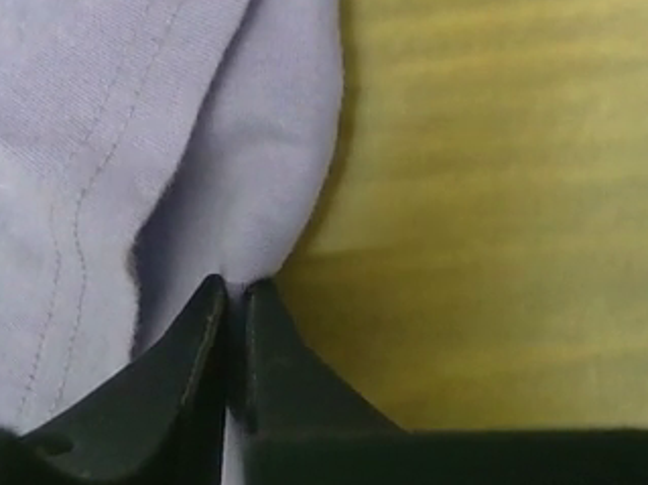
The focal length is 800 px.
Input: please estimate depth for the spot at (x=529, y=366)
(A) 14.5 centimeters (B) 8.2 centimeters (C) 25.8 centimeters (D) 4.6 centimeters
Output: (A)
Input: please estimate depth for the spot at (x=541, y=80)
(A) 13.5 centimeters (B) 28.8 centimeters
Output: (A)
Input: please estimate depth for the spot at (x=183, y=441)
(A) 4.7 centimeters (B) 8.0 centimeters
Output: (B)
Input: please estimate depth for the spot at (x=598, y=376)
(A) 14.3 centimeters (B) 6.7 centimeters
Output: (A)
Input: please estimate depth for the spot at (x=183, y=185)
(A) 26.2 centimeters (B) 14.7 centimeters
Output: (B)
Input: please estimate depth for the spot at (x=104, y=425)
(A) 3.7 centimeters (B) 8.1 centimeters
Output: (B)
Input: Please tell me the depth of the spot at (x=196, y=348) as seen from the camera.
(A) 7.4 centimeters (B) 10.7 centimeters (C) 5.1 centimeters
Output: (B)
